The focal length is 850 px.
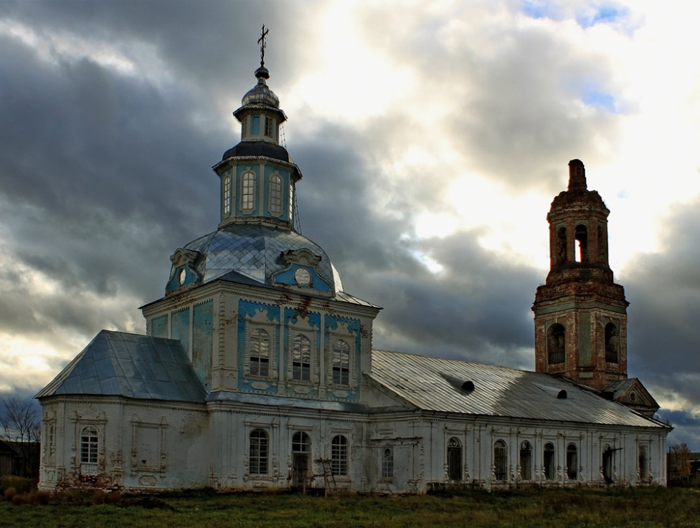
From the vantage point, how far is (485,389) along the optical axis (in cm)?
3362

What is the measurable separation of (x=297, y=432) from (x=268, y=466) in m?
1.51

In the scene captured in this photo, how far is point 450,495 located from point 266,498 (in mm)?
6187

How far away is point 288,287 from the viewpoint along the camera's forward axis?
27703 millimetres

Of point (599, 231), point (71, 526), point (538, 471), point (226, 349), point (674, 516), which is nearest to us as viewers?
point (71, 526)

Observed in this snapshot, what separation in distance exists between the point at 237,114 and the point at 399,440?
13.8 meters

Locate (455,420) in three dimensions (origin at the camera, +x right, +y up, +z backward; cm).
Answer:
(355, -525, -2852)

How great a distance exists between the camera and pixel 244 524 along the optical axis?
17625 mm

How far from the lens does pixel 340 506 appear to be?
72.8ft

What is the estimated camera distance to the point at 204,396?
85.0ft

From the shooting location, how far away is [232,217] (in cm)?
3070

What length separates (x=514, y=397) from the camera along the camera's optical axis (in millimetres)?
33906

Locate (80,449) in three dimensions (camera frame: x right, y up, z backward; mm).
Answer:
(-7484, -5162, -23594)

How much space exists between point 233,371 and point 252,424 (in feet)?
5.63

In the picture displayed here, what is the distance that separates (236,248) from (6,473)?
15386 millimetres

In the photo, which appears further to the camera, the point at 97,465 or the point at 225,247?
the point at 225,247

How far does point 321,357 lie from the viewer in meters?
28.3

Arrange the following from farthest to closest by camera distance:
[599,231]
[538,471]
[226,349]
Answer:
[599,231]
[538,471]
[226,349]

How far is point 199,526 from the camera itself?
17.0m

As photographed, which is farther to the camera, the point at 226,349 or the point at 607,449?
the point at 607,449

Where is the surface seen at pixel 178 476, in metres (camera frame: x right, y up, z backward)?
(-4.99, -6.21, -24.77)

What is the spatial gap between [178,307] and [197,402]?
410 cm

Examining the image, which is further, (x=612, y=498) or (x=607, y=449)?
(x=607, y=449)
